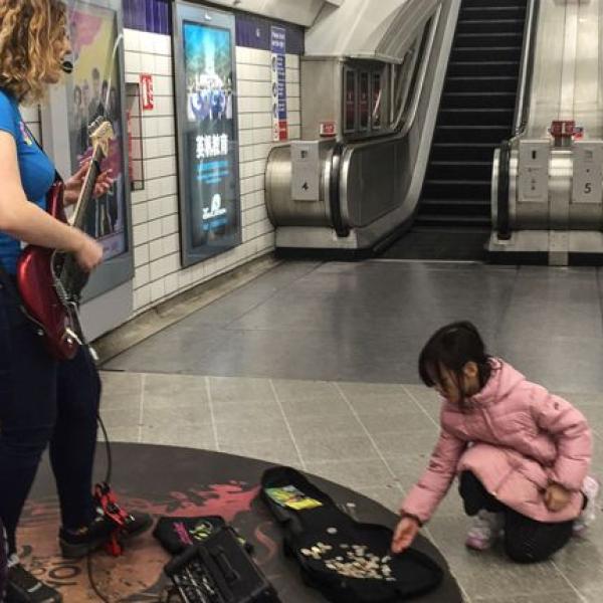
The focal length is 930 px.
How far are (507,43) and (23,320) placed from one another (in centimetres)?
1183

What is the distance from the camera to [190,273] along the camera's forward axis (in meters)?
6.71

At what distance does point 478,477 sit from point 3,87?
169 centimetres

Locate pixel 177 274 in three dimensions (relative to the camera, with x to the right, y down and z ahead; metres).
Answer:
(-0.87, -0.19, 6.48)

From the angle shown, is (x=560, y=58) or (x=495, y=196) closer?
(x=495, y=196)

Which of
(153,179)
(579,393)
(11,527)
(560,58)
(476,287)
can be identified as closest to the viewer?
(11,527)

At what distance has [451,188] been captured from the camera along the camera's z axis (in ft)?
35.6

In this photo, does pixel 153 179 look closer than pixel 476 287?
Yes

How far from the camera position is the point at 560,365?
4941 millimetres

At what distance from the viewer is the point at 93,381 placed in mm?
2533

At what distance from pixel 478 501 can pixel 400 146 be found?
26.2 feet

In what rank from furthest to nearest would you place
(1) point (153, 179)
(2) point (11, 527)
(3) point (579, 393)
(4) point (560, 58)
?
(4) point (560, 58) > (1) point (153, 179) > (3) point (579, 393) > (2) point (11, 527)

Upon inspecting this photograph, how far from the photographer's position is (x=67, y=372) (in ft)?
8.02

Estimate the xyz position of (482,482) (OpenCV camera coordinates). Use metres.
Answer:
(0.53, 0.53, 2.72)

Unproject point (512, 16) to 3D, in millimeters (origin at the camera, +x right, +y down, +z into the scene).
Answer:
(3031, -4102, 13344)

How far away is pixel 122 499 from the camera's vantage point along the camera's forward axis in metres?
3.06

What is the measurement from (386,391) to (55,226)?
2.66m

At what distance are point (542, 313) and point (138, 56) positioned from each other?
10.3 feet

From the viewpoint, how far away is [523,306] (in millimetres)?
6512

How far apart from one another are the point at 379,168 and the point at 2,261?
7.55 m

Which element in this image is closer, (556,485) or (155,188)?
(556,485)

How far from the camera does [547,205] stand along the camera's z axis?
8.08m

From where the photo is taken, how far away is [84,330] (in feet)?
15.1
